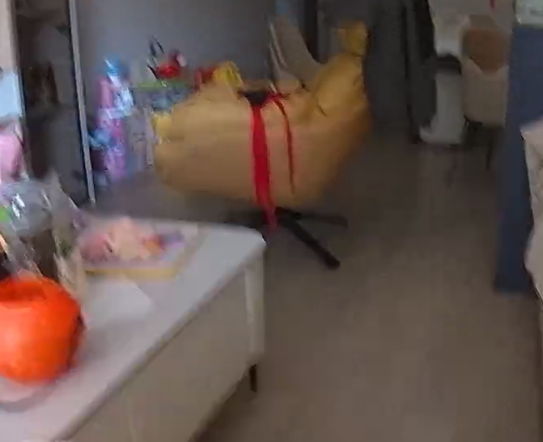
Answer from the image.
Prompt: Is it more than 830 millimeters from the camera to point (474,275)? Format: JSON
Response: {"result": true}

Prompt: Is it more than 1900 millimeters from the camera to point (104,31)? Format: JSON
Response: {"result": true}

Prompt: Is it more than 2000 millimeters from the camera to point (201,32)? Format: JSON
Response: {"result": true}

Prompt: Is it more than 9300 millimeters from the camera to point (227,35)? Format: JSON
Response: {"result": false}

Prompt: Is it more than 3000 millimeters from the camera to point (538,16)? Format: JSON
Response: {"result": false}

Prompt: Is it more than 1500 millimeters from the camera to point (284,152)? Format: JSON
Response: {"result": true}

